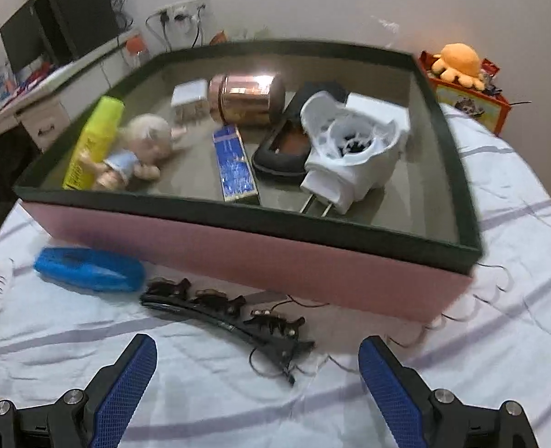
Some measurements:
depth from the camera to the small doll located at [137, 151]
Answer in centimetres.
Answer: roughly 18.6 centimetres
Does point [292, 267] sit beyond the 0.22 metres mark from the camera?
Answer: no
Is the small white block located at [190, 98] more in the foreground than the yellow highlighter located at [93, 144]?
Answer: no
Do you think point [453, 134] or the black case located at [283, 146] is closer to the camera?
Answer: point [453, 134]
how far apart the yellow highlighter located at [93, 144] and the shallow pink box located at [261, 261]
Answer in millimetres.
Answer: roughly 151 millimetres
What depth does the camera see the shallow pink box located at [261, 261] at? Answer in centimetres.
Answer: roughly 12.1 centimetres
